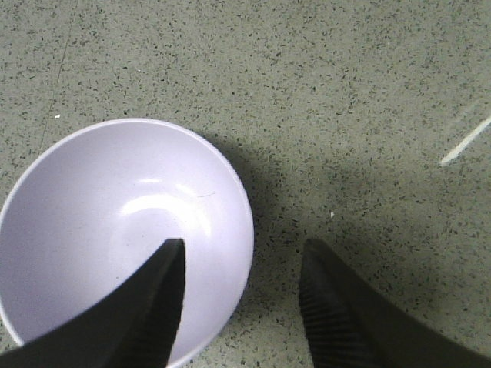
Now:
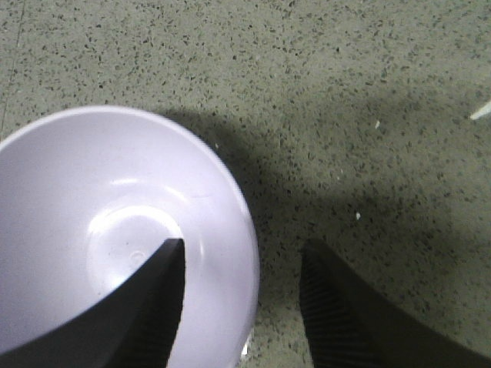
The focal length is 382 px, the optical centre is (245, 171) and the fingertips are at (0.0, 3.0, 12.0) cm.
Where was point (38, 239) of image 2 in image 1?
[69, 229]
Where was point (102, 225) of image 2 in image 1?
[124, 220]
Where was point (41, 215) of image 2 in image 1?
[74, 209]
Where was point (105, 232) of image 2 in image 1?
[126, 225]
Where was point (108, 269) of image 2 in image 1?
[125, 258]
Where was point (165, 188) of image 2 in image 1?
[178, 189]
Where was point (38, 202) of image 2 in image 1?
[73, 197]
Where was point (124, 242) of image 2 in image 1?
[140, 235]
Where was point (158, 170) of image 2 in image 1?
[173, 173]
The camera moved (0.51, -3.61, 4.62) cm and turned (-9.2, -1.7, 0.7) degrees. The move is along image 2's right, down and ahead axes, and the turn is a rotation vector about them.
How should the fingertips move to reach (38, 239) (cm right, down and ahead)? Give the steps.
Same point in image 1: (69, 229)
Lens distortion: small
Without the rotation = (69, 229) rotated by (9.2, 1.7, -0.7) degrees = (85, 169)
Disparity in y = 169 − 239 = -70 px
Pixels from centre = 169 − 171 = -2 px
Depth = (focal length × move down − pixels from centre × move ahead) / disparity = (382 × (-3.61) − (-2) × 4.62) / (-70) = (-1379.02 − (-9.24)) / (-70) = -1369.78 / (-70) = 19.6 cm
Right of the camera ≈ -10.5 cm
Down from the camera ≈ 3.4 cm
From the fingertips = (right, down, depth) − fingertips = (-10.5, 3.4, 19.6) − (0.0, 3.0, 12.0) = (-10.5, 0.4, 7.6) cm
Would the fingertips close on that exact spot? no
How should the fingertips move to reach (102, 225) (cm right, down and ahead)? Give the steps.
Same point in image 1: (124, 220)
Lens distortion: small
Without the rotation = (124, 220) rotated by (9.2, 1.7, -0.7) degrees = (137, 160)
Disparity in y = 160 − 225 = -65 px
Pixels from centre = 160 − 171 = -11 px
Depth = (focal length × move down − pixels from centre × move ahead) / disparity = (382 × (-3.61) − (-11) × 4.62) / (-65) = (-1379.02 − (-50.82)) / (-65) = -1328.2 / (-65) = 20.4 cm
Right of the camera = (x − centre x) × depth / focal length = (102 − 245) × 20.4 / 382 = -7.6 cm
Down from the camera = (y − centre y) × depth / focal length = (225 − 171) × 20.4 / 382 = 2.9 cm
From the fingertips = (right, down, depth) − fingertips = (-7.6, 2.9, 20.4) − (0.0, 3.0, 12.0) = (-7.6, -0.1, 8.4) cm
Would the fingertips close on that exact spot? no
